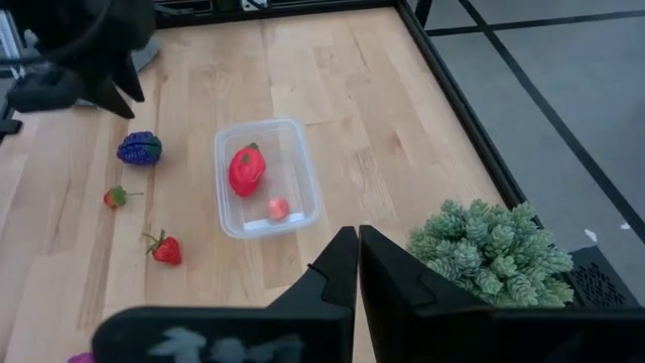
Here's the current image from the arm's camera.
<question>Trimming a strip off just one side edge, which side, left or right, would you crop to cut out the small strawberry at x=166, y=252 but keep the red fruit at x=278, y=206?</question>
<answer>Left</answer>
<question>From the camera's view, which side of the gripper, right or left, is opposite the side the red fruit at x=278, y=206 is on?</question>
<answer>Right</answer>
